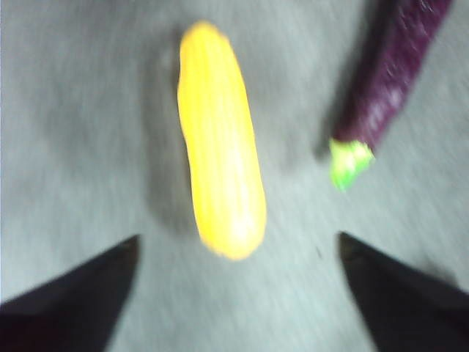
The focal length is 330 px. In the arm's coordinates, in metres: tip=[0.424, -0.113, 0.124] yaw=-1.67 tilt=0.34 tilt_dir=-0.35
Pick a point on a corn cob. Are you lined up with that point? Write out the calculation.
Corn cob: at (220, 187)
Going straight down, the gripper lands at: (231, 221)
Error right in the image ~ -0.006 m
Error up in the image ~ 0.020 m
Image right, in the arm's axes = (cos(yaw), sin(yaw)) = (cos(-1.67), sin(-1.67)) = (-0.099, -0.995)
Image up, in the arm's axes = (-sin(yaw), cos(yaw)) = (0.995, -0.099)
Move = error right * image right + error up * image up = -0.006 * (-0.099, -0.995) + 0.020 * (0.995, -0.099) = (0.020, 0.004) m
Target = tip + move = (0.424, -0.113) + (0.020, 0.004) = (0.444, -0.109) m
Length of the move = sqrt(0.020**2 + 0.004**2) = 0.02040 m
Lined up (within 0.02 m)? 0.02040 >= 0.02, so no
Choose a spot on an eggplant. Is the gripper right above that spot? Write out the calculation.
Eggplant: at (392, 77)
Going straight down, the gripper lands at: (231, 221)
Error right in the image ~ 0.104 m
Error up in the image ~ 0.087 m
Image right, in the arm's axes = (cos(yaw), sin(yaw)) = (cos(-1.67), sin(-1.67)) = (-0.099, -0.995)
Image up, in the arm's axes = (-sin(yaw), cos(yaw)) = (0.995, -0.099)
Move = error right * image right + error up * image up = 0.104 * (-0.099, -0.995) + 0.087 * (0.995, -0.099) = (0.076, -0.112) m
Target = tip + move = (0.424, -0.113) + (0.076, -0.112) = (0.500, -0.225) m
Length of the move = sqrt(0.076**2 + (-0.112)**2) = 0.135 m
Lined up (within 0.02 m)? 0.135 >= 0.02, so no
